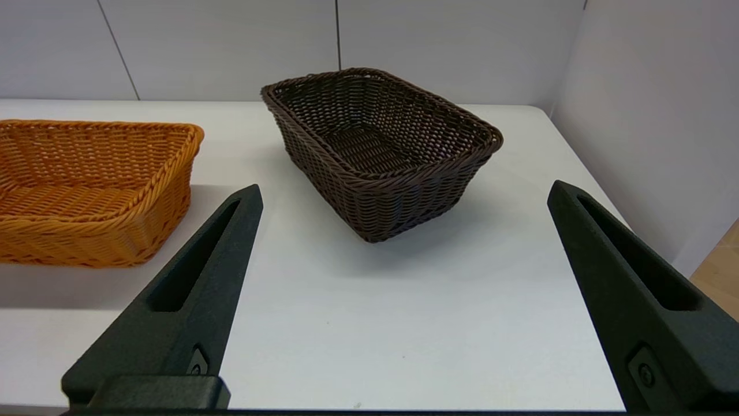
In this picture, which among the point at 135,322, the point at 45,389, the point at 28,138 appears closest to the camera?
the point at 135,322

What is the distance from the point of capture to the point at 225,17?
0.60 metres

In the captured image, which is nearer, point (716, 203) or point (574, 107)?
point (716, 203)

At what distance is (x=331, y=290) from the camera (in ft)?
1.10

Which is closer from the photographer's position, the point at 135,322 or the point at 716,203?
the point at 135,322

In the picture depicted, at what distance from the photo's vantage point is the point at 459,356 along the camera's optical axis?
0.924 feet

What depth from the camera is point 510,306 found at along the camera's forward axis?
317mm

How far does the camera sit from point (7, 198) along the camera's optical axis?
44.9 cm

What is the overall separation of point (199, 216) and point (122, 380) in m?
0.39

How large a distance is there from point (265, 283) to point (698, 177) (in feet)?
1.41

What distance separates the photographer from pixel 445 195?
389 mm

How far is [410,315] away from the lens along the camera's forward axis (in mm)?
313

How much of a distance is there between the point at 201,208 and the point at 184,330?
39.8 cm

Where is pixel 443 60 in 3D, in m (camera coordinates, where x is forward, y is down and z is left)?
(0.628, -0.256, -0.122)

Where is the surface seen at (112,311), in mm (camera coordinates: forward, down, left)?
(320, 86, 224)

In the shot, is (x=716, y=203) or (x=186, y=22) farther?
(x=186, y=22)

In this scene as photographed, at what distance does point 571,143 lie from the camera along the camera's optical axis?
0.60 m

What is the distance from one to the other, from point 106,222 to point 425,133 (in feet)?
1.19

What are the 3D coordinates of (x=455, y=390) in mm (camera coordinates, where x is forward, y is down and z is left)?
(261, 126, -59)

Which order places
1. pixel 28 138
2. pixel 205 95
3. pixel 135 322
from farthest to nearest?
1. pixel 205 95
2. pixel 28 138
3. pixel 135 322

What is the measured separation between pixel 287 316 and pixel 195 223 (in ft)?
0.58

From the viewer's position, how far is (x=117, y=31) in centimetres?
61.9

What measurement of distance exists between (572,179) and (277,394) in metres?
0.42
